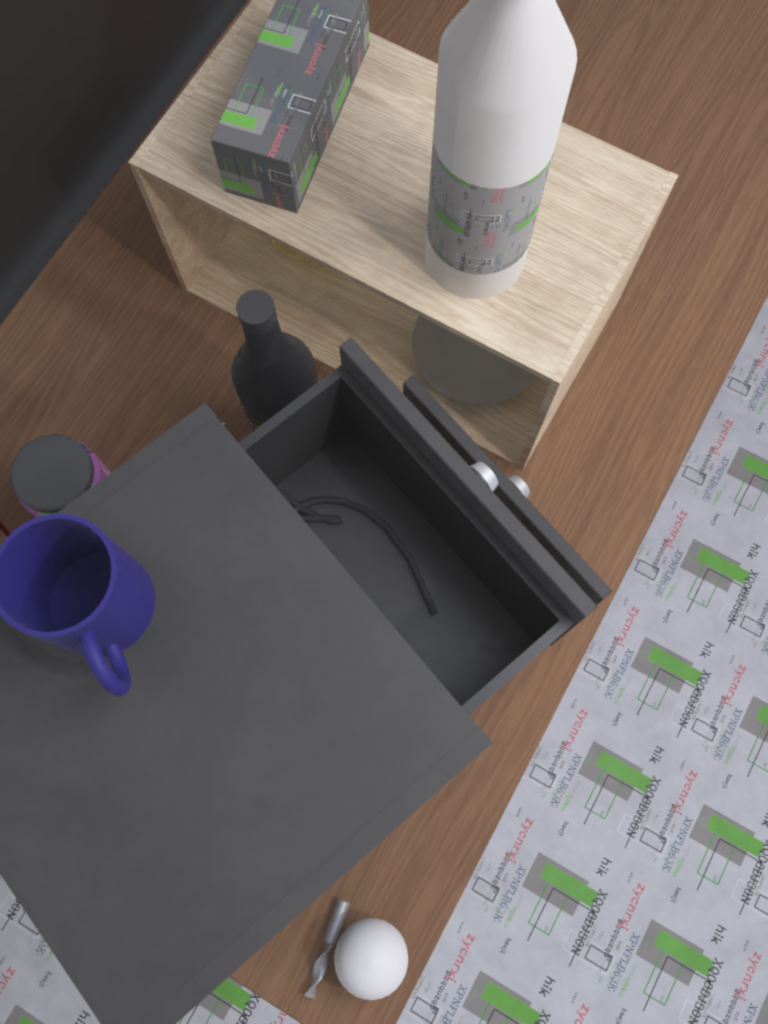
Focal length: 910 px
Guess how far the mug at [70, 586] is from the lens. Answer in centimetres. 61 centimeters.
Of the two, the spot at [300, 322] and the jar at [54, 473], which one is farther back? The spot at [300, 322].
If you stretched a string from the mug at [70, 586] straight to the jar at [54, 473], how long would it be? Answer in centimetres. 30 centimeters.
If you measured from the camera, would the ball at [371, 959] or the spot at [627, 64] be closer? The ball at [371, 959].
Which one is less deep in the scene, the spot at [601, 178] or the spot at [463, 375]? The spot at [601, 178].
